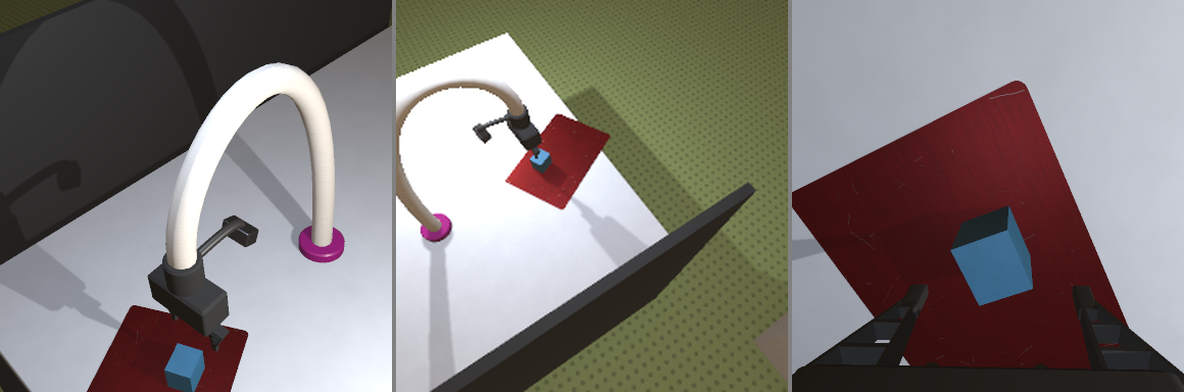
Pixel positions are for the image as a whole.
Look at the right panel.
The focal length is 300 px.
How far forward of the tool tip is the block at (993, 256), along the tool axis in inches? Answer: 2.2 inches.
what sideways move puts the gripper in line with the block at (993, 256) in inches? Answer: 0.3 inches to the left.
